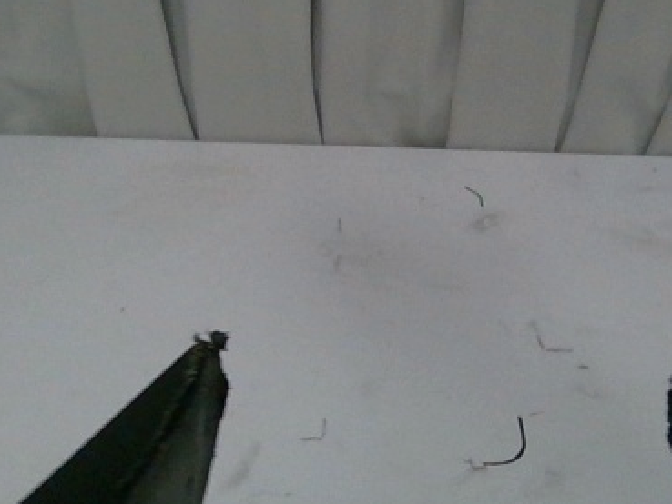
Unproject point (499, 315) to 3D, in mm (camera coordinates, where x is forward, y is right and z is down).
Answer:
(502, 114, 43)

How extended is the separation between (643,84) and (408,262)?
0.287 m

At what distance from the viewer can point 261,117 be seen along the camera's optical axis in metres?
0.679

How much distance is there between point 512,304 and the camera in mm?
511

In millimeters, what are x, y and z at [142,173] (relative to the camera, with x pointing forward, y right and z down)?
(657, -172, -71)

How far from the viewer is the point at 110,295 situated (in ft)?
1.707

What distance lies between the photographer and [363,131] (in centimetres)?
69.0

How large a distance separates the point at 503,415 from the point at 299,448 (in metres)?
0.120

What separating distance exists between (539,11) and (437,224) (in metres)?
0.197

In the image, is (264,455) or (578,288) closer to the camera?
(264,455)

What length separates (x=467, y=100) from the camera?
651 mm

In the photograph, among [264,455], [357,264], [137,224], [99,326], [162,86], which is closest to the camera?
[264,455]

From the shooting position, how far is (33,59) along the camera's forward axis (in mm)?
662

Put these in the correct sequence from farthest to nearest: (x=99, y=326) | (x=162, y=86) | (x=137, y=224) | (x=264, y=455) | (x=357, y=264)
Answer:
(x=162, y=86), (x=137, y=224), (x=357, y=264), (x=99, y=326), (x=264, y=455)

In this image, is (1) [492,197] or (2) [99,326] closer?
(2) [99,326]

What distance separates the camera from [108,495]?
0.241ft

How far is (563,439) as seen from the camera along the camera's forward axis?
0.414 metres

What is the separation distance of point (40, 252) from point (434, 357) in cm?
30.9

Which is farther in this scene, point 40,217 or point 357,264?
point 40,217

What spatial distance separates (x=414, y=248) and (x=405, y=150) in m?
0.161

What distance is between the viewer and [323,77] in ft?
2.119

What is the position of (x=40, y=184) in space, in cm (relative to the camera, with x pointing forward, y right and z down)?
(64.2, -25.7, -6.0)

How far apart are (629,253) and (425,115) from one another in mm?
225
